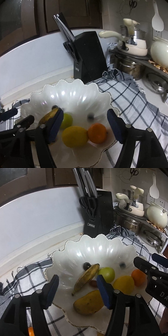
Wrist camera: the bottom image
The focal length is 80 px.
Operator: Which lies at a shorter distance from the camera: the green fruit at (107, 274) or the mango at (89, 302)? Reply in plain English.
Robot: That would be the mango.
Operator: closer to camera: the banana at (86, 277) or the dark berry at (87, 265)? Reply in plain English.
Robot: Closer: the banana
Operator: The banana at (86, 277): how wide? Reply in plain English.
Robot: 2.7 centimetres, roughly.
